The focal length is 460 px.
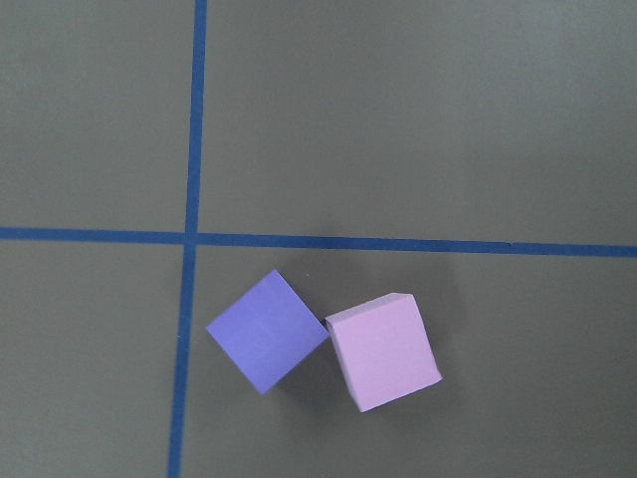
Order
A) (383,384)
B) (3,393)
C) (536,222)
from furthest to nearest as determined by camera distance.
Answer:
(536,222) > (3,393) > (383,384)

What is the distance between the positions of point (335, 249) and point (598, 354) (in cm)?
23.0

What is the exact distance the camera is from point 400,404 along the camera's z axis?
35.5 cm

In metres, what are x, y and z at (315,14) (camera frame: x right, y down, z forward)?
(-0.003, -0.180, 0.368)

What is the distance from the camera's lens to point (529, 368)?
36.6 centimetres

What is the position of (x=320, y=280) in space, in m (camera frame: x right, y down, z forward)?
(0.002, 0.030, 0.354)

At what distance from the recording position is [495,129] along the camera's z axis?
14.81 inches

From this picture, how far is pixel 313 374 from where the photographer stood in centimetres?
35.0

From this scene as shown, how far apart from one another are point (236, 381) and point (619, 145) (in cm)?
36.6

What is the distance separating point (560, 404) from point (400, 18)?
0.336 meters

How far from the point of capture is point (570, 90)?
1.263 feet

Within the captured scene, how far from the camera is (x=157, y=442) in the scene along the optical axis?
336 millimetres

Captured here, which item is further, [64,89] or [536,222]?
[536,222]

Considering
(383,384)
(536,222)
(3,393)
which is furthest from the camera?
(536,222)

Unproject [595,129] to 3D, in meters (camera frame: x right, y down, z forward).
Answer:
(0.231, -0.093, 0.385)

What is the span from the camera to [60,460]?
0.329 meters

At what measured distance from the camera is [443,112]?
0.373 metres

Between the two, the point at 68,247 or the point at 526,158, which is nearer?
the point at 68,247

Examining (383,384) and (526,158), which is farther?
(526,158)

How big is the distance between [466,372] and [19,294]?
13.36 inches

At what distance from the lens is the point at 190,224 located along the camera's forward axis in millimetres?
347

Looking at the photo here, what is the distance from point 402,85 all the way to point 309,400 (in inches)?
10.15

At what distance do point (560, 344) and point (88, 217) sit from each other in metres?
0.379
